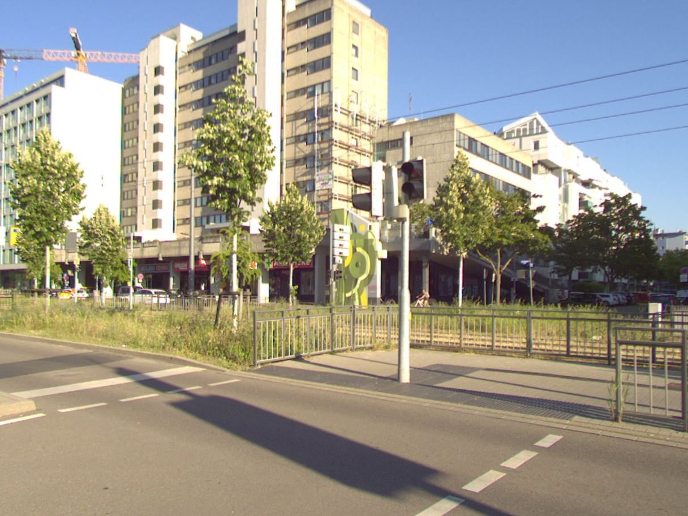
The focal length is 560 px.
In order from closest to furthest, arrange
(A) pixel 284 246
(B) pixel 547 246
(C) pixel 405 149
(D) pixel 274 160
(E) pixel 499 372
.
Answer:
1. (C) pixel 405 149
2. (E) pixel 499 372
3. (D) pixel 274 160
4. (A) pixel 284 246
5. (B) pixel 547 246

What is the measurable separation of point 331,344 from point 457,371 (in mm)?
2851

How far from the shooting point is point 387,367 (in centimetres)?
947

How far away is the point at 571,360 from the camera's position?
12.1 meters

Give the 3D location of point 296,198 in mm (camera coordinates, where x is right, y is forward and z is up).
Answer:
(-2402, 28068, 2867)

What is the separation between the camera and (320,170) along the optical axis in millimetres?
66049

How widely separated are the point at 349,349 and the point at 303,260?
1710 cm

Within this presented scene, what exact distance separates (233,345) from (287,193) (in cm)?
1839

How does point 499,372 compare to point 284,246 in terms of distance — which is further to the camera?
point 284,246

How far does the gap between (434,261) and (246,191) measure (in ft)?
135

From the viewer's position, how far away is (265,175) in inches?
497

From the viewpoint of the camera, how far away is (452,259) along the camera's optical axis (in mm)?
50687

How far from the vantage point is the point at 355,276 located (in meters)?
47.2

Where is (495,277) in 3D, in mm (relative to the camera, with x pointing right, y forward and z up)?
(11635, 44511, -1466)

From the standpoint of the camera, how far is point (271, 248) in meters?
27.6

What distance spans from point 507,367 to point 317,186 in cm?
5627

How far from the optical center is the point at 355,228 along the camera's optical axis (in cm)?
4749

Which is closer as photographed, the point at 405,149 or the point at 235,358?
the point at 405,149

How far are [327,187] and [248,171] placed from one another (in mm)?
51725

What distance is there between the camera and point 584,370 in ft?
32.1

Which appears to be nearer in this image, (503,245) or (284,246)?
(284,246)

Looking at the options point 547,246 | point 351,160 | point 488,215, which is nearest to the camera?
point 488,215

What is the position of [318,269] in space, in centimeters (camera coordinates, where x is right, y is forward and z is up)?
(-237, 5113, -102)
